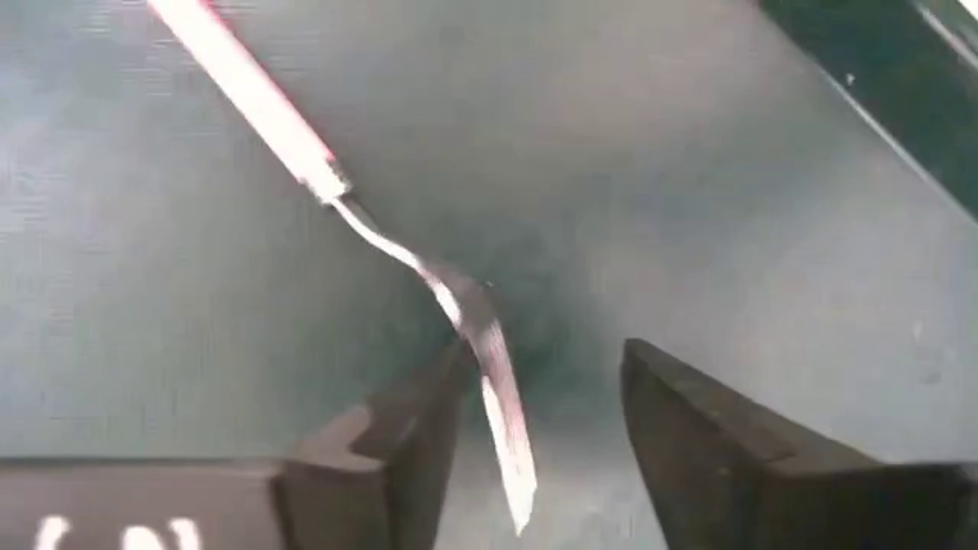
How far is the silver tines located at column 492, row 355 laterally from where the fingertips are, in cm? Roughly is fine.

Left 1 cm

